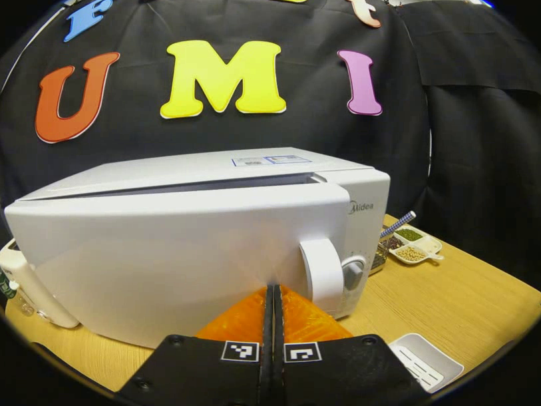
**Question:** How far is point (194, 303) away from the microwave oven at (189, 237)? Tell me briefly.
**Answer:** Point (194, 303) and the microwave oven at (189, 237) are 2.7 inches apart.

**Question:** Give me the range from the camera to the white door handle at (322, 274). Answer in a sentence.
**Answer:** From the lens, the white door handle at (322, 274) is about 5.0 inches away.

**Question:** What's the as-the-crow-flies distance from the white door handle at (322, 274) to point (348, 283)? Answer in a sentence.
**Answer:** The 3D distance between the white door handle at (322, 274) and point (348, 283) comes to 3.8 inches.

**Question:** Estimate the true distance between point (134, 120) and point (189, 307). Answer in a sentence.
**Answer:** The direct distance between point (134, 120) and point (189, 307) works out to 20.5 inches.

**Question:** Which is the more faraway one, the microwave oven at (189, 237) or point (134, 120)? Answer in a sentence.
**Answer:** Between the microwave oven at (189, 237) and point (134, 120), the greater distance from the camera belongs to point (134, 120).

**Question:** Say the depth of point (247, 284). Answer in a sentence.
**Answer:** From where the picture was taken, point (247, 284) is about 5.6 inches away.

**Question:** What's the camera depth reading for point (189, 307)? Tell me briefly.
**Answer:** Point (189, 307) has a depth from the camera of 5.6 inches.

